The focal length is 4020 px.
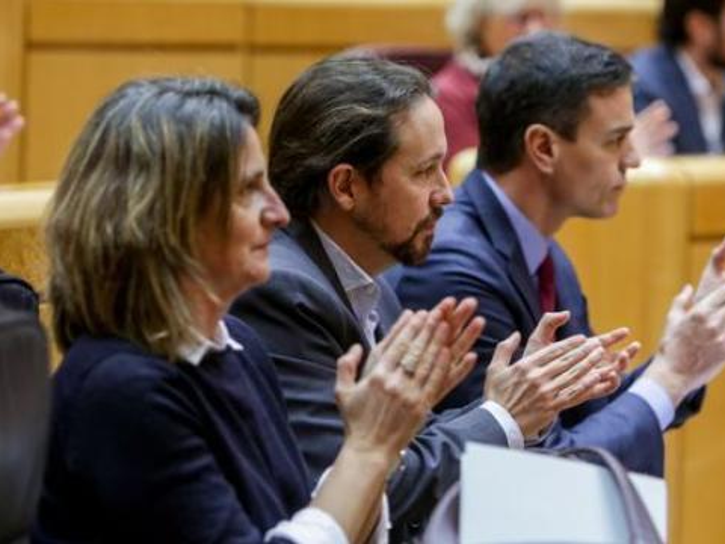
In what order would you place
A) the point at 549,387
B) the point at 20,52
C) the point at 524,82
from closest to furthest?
1. the point at 549,387
2. the point at 524,82
3. the point at 20,52

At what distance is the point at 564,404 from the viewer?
4.25m

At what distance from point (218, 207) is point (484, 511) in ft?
1.15

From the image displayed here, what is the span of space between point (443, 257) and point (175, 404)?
1845 millimetres

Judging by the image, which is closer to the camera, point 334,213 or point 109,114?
point 109,114

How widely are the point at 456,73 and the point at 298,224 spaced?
174 inches

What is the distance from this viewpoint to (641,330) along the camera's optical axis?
6.31 m

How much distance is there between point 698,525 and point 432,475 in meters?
2.34

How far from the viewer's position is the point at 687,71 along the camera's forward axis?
925 centimetres

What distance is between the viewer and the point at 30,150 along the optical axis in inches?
327

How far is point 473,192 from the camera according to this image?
5316 millimetres

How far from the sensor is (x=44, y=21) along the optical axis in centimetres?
843

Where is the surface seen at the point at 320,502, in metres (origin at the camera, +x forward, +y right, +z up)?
(3.41, -0.04, -0.20)

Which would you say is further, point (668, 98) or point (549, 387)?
point (668, 98)

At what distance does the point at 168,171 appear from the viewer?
3372mm

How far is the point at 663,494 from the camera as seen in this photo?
350 cm

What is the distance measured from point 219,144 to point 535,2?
5.70m

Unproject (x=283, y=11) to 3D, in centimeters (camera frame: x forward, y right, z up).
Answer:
(945, -19, 61)

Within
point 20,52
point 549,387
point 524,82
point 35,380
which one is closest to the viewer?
point 35,380

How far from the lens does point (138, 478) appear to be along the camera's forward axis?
3194mm

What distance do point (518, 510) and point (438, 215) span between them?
1245 millimetres

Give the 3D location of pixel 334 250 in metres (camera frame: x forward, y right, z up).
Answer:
(4.39, -0.03, 0.02)

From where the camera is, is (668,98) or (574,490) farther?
(668,98)
